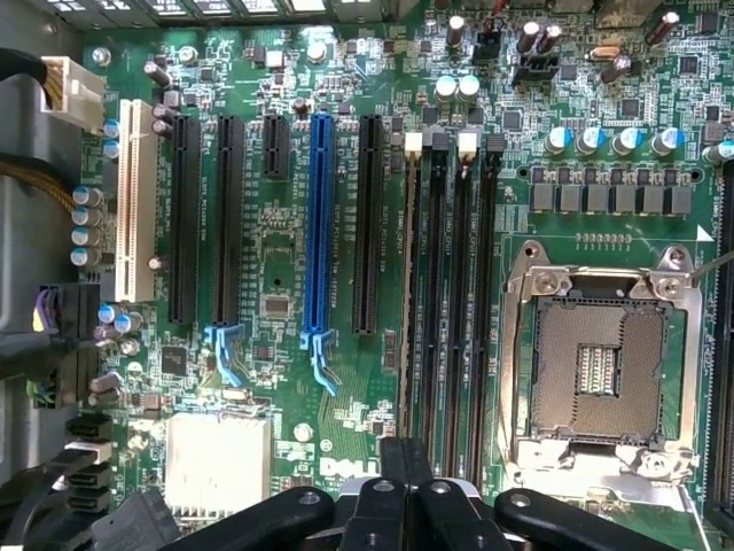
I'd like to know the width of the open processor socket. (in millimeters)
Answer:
78mm
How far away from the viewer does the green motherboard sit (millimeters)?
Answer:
199mm
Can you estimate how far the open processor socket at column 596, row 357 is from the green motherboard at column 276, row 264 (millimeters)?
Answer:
140mm
